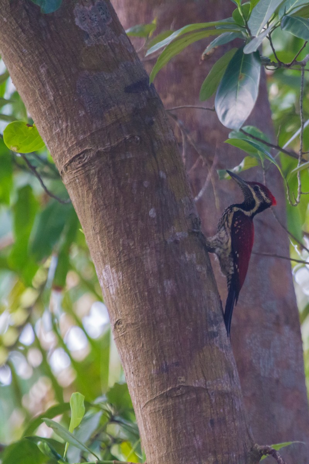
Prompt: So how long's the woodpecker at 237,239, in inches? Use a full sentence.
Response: The longest measurement of the woodpecker at 237,239 is around 11.2 in.

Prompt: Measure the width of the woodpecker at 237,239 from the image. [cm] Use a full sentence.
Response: The width of the woodpecker at 237,239 is 8.7 cm.

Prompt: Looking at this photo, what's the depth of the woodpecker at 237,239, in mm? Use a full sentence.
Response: From the viewpoint of this photo, the woodpecker at 237,239 is 1455 mm away.

